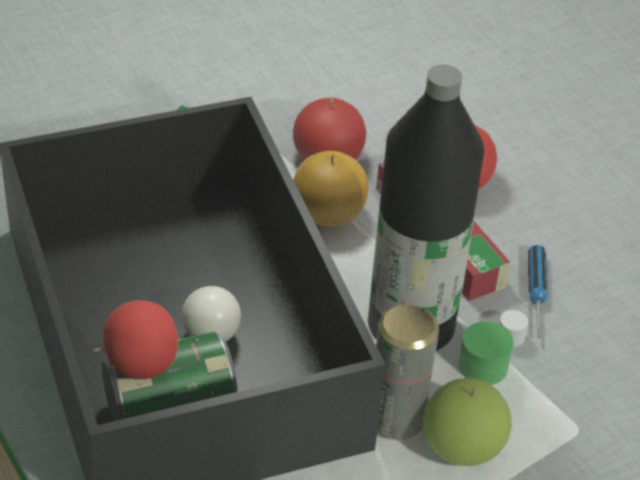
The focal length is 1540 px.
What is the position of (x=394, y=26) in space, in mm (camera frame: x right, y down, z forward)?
(91, -261, 1879)

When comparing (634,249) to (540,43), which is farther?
(540,43)

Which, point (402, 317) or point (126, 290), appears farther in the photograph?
point (126, 290)

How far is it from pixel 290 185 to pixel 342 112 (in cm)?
18.6

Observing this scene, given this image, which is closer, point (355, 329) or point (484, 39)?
point (355, 329)

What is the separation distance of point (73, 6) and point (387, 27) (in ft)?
1.258

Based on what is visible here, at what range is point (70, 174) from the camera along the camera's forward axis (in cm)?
155.8

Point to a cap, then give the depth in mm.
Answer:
[515,325], 1501 mm

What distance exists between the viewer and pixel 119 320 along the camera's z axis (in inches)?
52.08

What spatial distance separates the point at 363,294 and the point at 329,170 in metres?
0.133

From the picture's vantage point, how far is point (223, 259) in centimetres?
157.5

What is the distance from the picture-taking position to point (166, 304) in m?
1.526

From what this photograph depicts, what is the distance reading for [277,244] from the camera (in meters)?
1.568

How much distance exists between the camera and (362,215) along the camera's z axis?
1637 mm

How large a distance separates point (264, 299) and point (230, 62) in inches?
15.26

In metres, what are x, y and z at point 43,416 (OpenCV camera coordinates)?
(-0.255, 0.163, 1.423)

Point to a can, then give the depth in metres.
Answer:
[405, 368], 1.348 metres

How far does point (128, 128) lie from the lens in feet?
5.061

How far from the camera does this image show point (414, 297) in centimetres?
144.2
